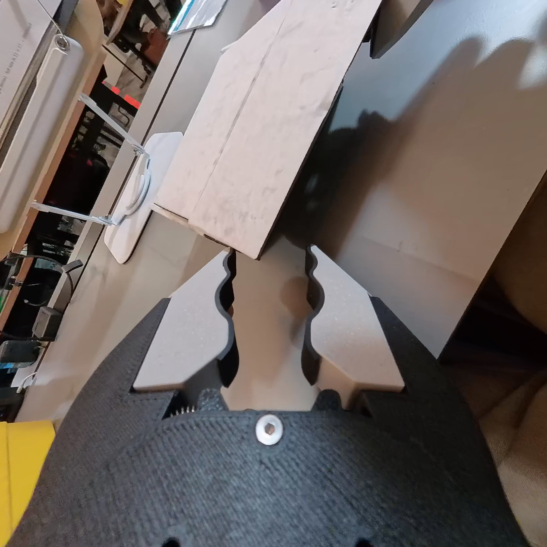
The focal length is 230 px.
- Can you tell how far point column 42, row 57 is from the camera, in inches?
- 9.0 in
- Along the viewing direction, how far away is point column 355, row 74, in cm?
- 17.6 cm
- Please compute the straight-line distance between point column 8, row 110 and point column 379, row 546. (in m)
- 0.393 m
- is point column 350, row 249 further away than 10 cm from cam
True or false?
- True
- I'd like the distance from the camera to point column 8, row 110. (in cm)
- 22.6 cm
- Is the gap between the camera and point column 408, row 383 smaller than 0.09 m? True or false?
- True
